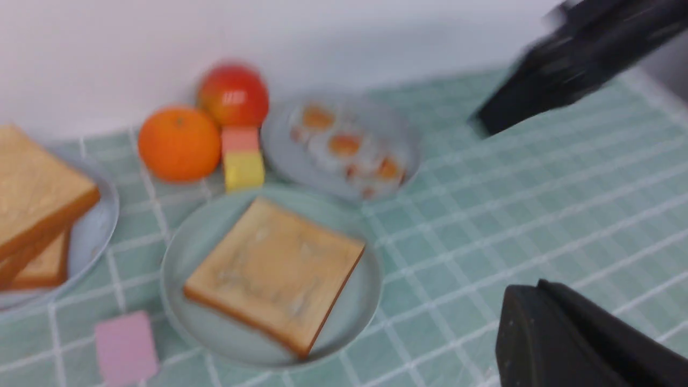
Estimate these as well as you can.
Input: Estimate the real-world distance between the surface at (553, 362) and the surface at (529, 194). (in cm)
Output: 54.9 centimetres
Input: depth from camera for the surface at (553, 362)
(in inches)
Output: 3.4 inches
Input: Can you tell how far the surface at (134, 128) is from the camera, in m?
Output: 0.540 metres
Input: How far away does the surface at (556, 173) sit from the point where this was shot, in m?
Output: 0.644 metres
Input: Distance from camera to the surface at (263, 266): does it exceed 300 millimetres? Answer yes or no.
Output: yes
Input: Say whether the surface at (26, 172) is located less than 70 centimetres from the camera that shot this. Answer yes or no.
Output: yes
